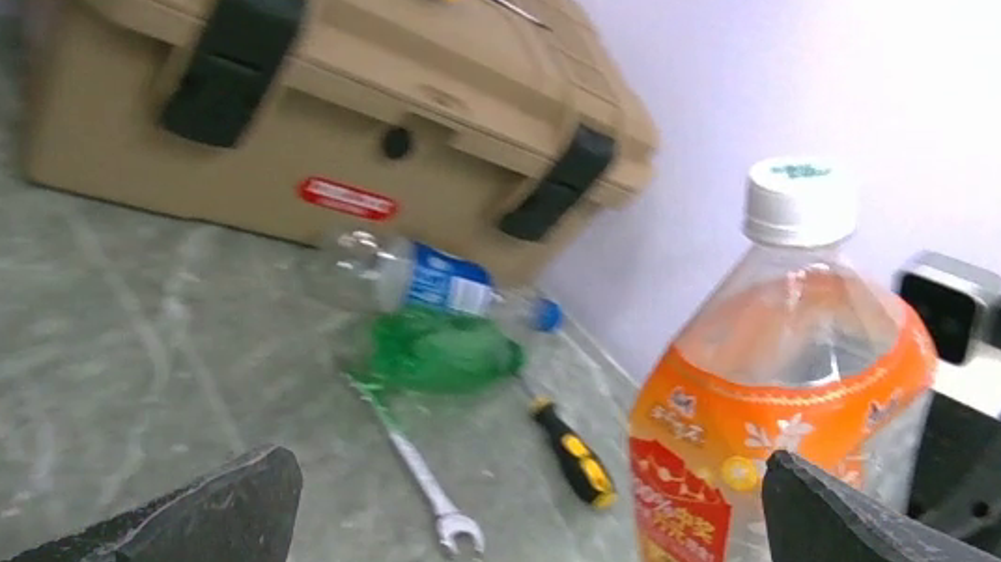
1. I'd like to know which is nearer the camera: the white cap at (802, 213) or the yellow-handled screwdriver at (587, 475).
The white cap.
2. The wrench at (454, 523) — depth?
21.7 inches.
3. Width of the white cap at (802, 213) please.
1.2 inches.
